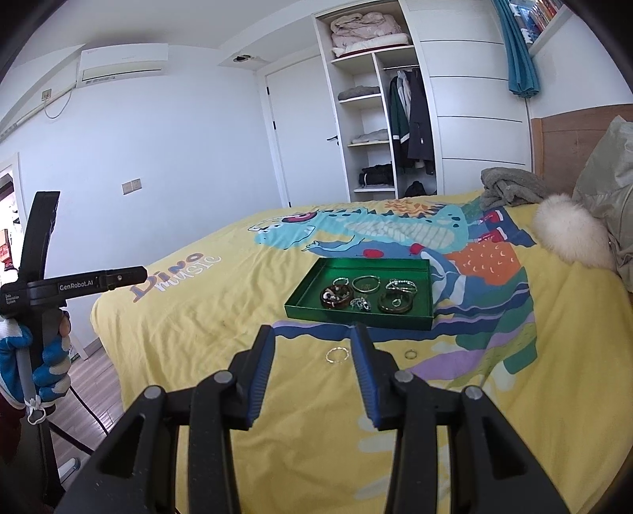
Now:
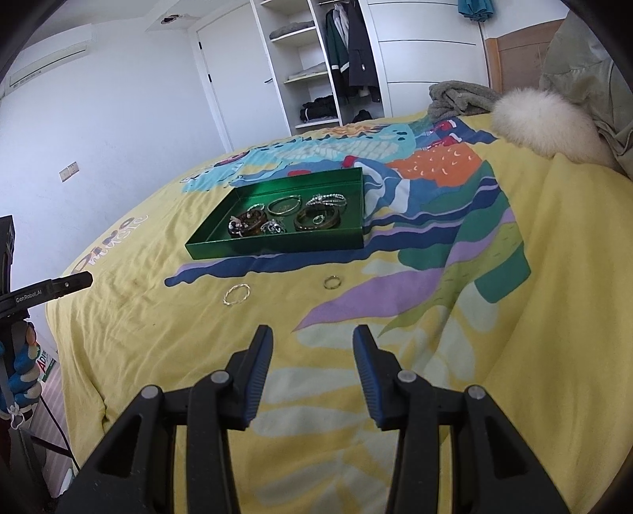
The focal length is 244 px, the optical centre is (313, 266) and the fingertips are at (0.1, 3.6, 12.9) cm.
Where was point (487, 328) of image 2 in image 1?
[507, 389]
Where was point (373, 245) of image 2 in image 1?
[438, 329]
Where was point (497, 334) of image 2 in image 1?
[513, 393]
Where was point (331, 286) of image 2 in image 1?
[410, 357]
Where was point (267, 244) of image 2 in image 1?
[357, 318]
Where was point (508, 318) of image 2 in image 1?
[520, 384]
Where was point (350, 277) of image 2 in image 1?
[423, 352]
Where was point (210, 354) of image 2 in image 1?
[316, 399]
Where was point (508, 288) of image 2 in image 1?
[522, 365]
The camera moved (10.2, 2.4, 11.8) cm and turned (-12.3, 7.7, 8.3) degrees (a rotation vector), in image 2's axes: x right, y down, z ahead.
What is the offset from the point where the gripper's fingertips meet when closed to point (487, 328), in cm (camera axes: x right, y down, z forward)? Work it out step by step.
Same point in image 1: (507, 389)
Lens distortion: too large to triangulate
Estimated depth ≈ 15.3 cm
Right of the camera ≈ 13.9 cm
Down from the camera ≈ 5.0 cm
Offset = (right, down, depth) − fingertips = (13.9, 5.0, 15.3) − (0.1, 3.6, 12.9) = (13.8, 1.4, 2.4) cm
Between the fingers? no
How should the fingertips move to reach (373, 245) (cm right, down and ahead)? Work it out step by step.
Same point in image 1: (438, 329)
Lens distortion: too large to triangulate
Estimated depth ≈ 30.7 cm
Right of the camera ≈ 7.8 cm
Down from the camera ≈ -2.7 cm
Offset = (right, down, depth) − fingertips = (7.8, -2.7, 30.7) − (0.1, 3.6, 12.9) = (7.7, -6.3, 17.8) cm
Between the fingers? no
